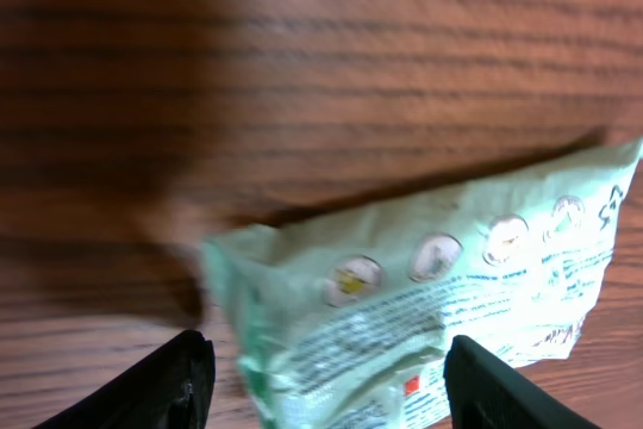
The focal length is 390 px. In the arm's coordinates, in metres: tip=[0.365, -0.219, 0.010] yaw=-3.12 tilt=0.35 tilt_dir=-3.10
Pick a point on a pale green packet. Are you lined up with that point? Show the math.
Pale green packet: pixel (351, 290)
Where the gripper would land: (321, 352)
Gap right in the image ≈ 0.003 m
Gap up in the image ≈ 0.023 m
Image right, in the arm's axes = (cos(yaw), sin(yaw)) = (cos(-3.12), sin(-3.12)) = (-1.000, -0.022)
Image up, in the arm's axes = (-sin(yaw), cos(yaw)) = (0.022, -1.000)
Move = gap right × image right + gap up × image up = 0.003 × (-1.000, -0.022) + 0.023 × (0.022, -1.000) = (-0.002, -0.023) m
New position = tip + move = (0.365, -0.219) + (-0.002, -0.023) = (0.363, -0.242) m
Length of the move = √((-0.002)² + (-0.023)²) = 0.023 m
Lined up (within 0.02 m)? 0.023 ≥ 0.02, so no
